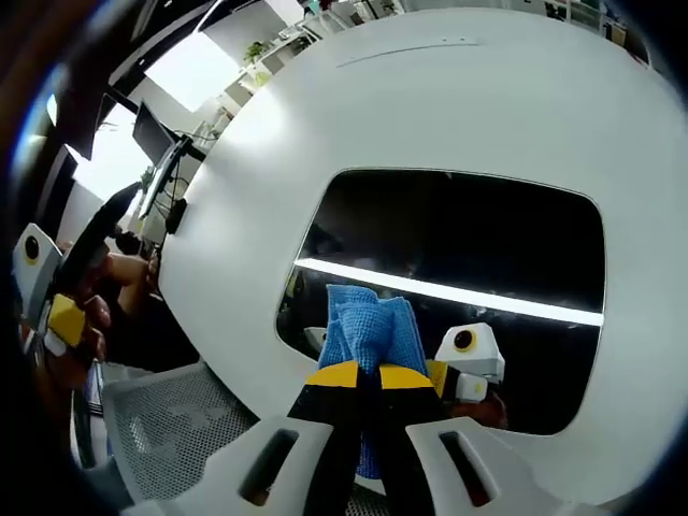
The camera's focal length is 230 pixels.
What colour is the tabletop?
White
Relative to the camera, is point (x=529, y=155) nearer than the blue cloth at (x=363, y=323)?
no
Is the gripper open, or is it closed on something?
Closed on something
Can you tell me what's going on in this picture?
A gripper holds a blue cloth over a white table with a shiny black panel on it, in a room with monitors and bright windows in the background.
